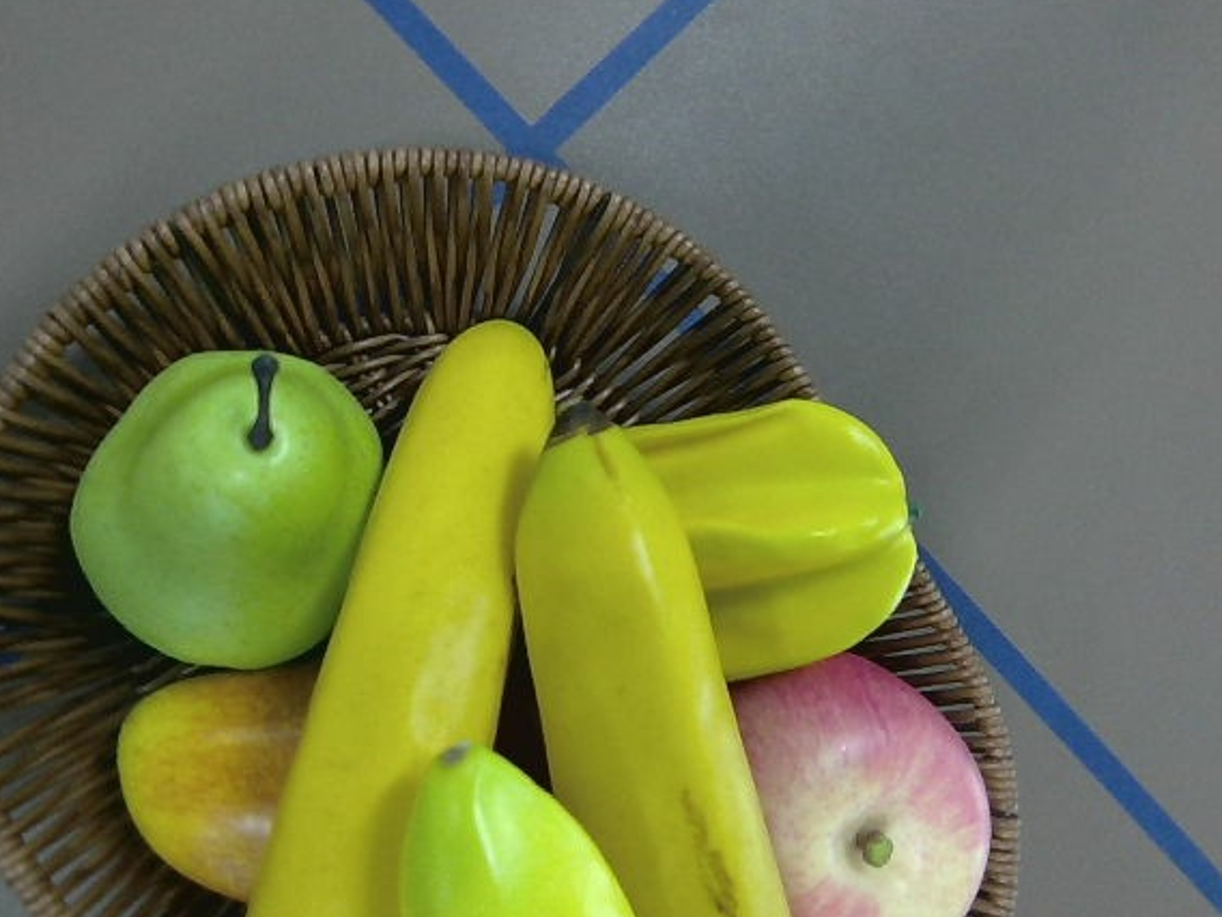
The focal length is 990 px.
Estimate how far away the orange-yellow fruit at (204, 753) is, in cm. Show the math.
Real size ≈ 4.2 cm
Endpoints: (170, 867), (229, 673)
Size in pixels = √((229 − 170)² + (867 − 673)²) = 203 px
Distance = focal length × real size ÷ size in pixels = 990 × 4.2 ÷ 203 = 20.5 cm
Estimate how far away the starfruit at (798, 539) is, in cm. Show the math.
Real size ≈ 5.9 cm
Endpoints: (743, 412), (847, 649)
Size in pixels = √((847 − 743)² + (649 − 412)²) = 259 px
Distance = focal length × real size ÷ size in pixels = 990 × 5.9 ÷ 259 = 22.6 cm
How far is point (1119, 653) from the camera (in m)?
0.338
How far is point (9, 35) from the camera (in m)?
0.260
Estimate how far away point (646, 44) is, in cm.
30.1
